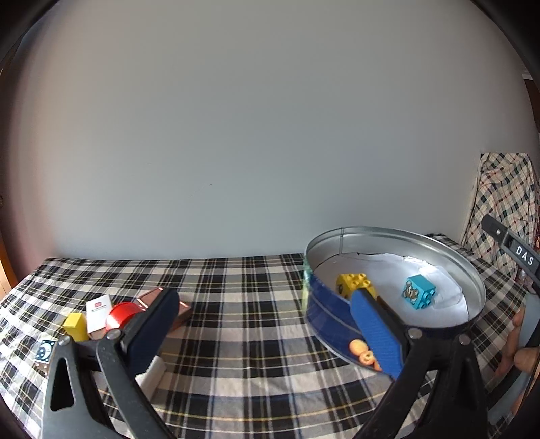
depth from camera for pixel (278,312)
Approximately 249 millimeters.
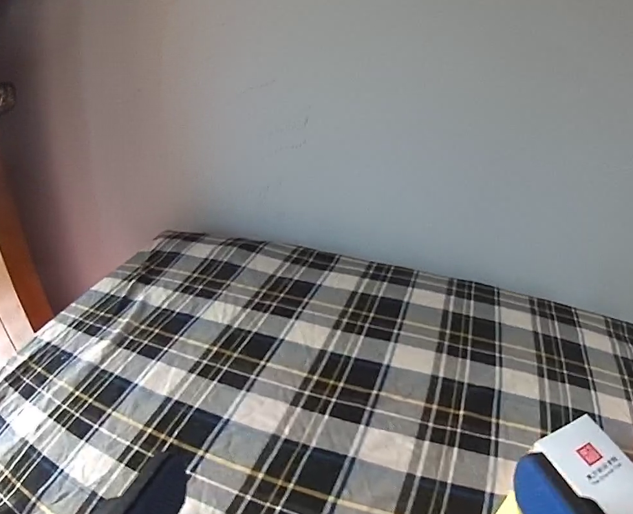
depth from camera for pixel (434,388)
Approximately 207 millimeters.
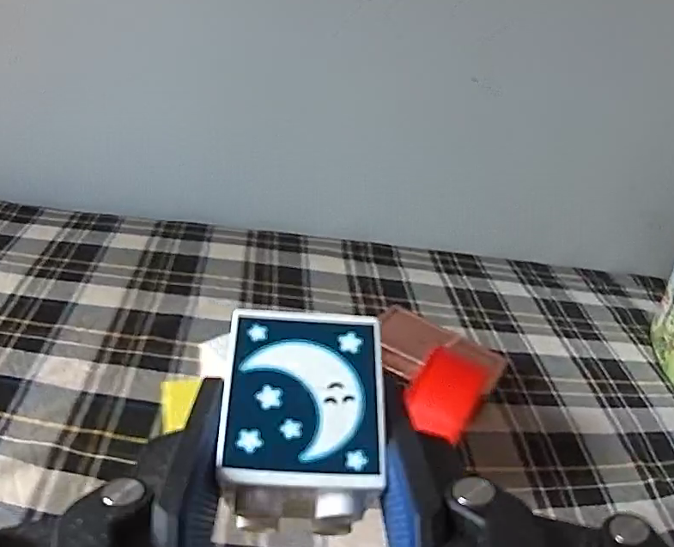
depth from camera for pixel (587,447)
Approximately 242 millimeters.
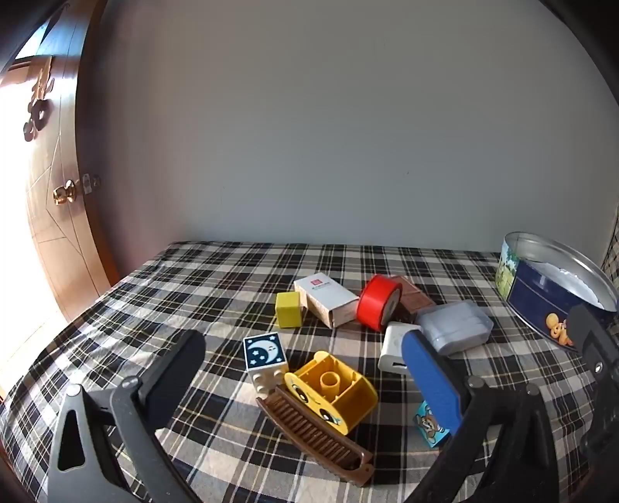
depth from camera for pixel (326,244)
Approximately 445 millimeters.
